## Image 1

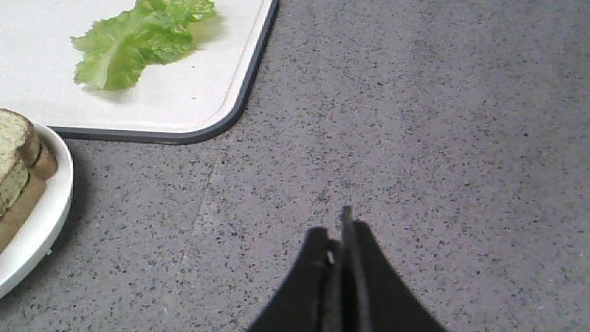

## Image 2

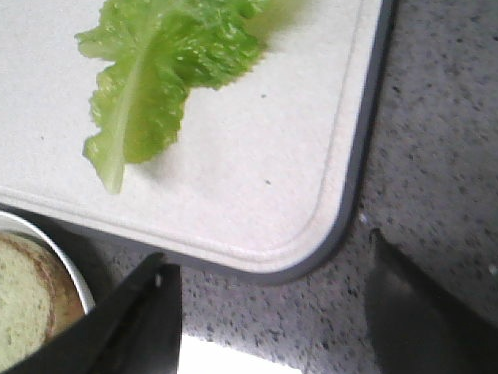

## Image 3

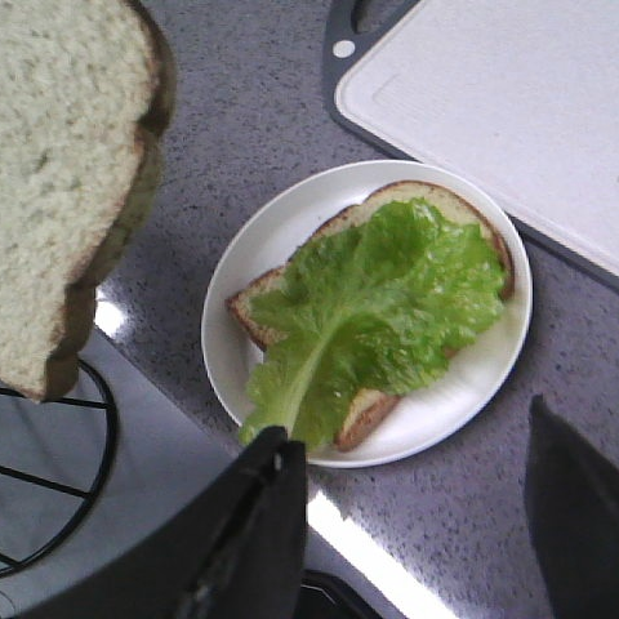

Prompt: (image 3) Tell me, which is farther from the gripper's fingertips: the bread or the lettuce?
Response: lettuce

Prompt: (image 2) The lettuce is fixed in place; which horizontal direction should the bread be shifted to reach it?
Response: right

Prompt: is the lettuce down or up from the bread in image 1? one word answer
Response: up

